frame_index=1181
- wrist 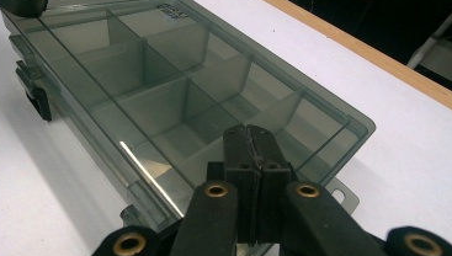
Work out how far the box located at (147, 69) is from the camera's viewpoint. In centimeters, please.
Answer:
I'd say 19.8 centimeters.
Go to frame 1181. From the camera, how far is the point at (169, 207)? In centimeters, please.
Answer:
Its depth is about 8.6 centimeters.
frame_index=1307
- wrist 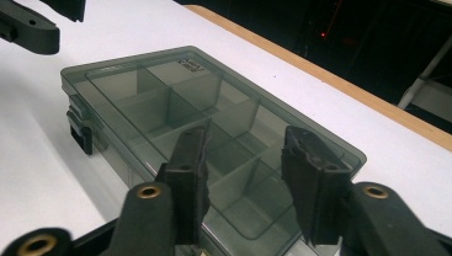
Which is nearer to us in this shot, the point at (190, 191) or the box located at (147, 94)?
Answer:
The point at (190, 191), by the look of it.
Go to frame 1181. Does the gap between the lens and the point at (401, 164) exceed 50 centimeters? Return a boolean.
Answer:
False
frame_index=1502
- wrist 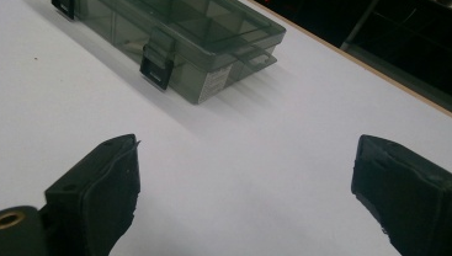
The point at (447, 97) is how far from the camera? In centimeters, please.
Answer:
Roughly 151.2 centimeters from the viewpoint.
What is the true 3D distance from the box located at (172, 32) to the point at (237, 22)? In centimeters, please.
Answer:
The distance is about 11.4 centimeters.
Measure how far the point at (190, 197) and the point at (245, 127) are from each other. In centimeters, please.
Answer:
8.1 centimeters or so.
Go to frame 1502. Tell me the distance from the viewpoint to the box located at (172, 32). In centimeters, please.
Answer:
18.7 centimeters.
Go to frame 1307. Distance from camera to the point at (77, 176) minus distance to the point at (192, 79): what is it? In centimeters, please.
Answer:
That's about -5.0 centimeters.
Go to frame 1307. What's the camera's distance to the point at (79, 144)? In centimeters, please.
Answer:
Its depth is about 20.0 centimeters.
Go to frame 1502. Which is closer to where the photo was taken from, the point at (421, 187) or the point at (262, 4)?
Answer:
Closer: the point at (421, 187)
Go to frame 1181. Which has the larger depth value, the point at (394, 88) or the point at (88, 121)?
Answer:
The point at (394, 88), by depth.
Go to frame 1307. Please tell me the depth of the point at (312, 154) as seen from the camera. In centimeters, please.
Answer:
About 8.4 centimeters.
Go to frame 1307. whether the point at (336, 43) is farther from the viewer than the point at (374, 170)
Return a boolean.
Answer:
True
